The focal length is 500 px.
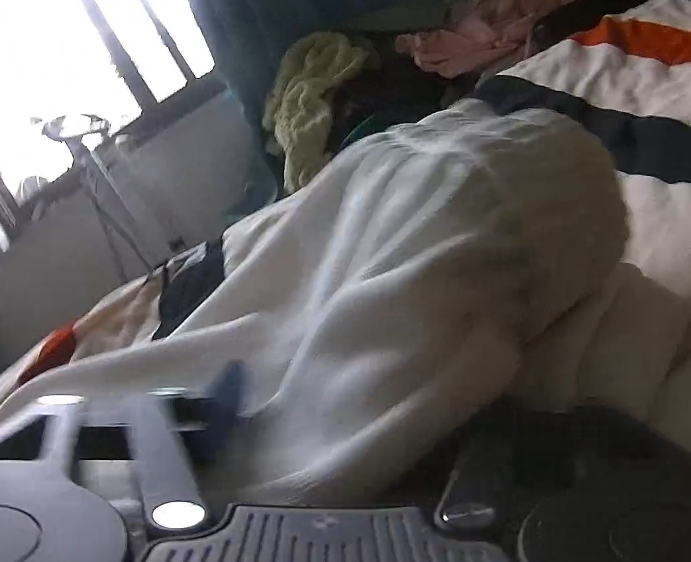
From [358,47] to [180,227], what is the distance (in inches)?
31.49

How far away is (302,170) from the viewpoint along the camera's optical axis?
117.1 centimetres

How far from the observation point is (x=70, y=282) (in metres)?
1.528

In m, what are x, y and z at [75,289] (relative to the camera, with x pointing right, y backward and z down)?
(-0.936, -1.534, 0.041)

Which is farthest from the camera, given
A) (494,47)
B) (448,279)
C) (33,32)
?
(33,32)

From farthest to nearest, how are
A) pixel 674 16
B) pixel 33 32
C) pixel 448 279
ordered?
pixel 33 32 → pixel 674 16 → pixel 448 279

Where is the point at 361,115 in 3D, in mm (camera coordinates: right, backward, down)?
(41, -1159, -401)

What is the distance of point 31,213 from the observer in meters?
1.483

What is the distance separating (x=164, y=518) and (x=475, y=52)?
1.197 m

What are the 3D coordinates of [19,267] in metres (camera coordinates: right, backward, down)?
(-1.164, -1.490, -0.034)

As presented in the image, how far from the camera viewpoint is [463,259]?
0.339 ft

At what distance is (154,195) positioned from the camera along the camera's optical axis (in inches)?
59.87

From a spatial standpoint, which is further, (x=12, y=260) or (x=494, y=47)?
(x=12, y=260)

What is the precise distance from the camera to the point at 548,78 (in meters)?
0.419

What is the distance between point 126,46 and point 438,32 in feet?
3.625

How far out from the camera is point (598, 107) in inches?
12.80

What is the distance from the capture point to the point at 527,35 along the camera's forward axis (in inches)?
38.05

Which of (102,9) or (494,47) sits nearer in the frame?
(494,47)

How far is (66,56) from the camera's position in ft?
4.760

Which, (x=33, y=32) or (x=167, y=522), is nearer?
(x=167, y=522)

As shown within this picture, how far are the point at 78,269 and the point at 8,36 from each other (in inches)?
37.13

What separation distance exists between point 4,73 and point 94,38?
15.33 inches

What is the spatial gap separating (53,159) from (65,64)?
359mm
